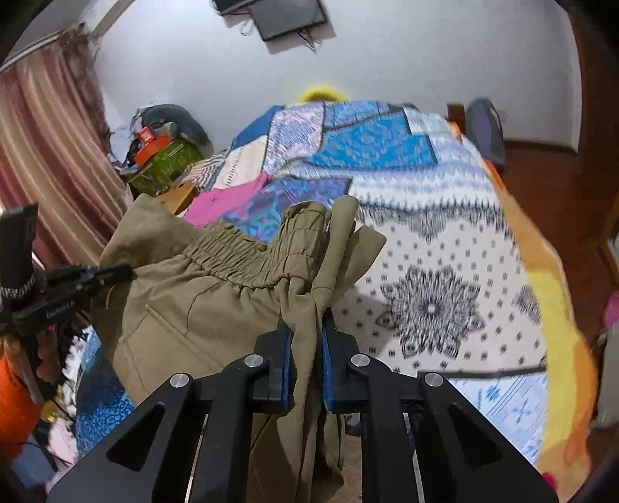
How far is the point at 353,459 located from the point at 260,298? Measure in m.
=> 0.123 metres
What's the front-to-back distance from the point at 260,298 to the point at 206,103, relative to the camera? Measure in m.
=> 1.230 metres
Quick check: how far is the point at 296,119 from the point at 206,103? Measure in m.
=> 1.198 metres
Of the point at 353,459 and the point at 469,104, which has the smaller depth?
=> the point at 353,459
